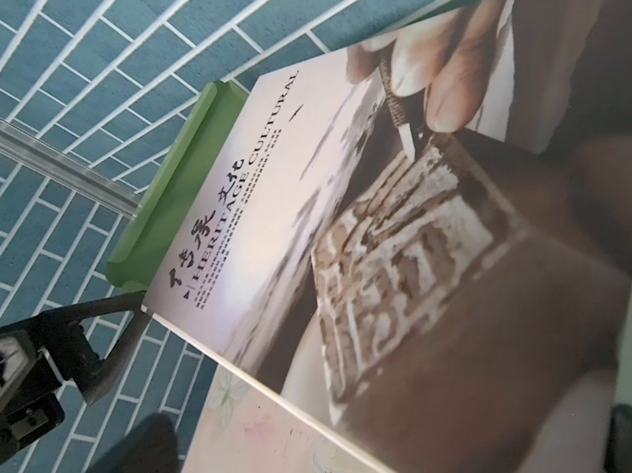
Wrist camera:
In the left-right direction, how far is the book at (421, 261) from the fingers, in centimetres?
1.4 cm to the right
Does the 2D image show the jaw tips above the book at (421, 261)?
No
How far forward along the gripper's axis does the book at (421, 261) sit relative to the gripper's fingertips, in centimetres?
Approx. 5.1 cm
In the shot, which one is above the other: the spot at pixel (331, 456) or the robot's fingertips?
The robot's fingertips
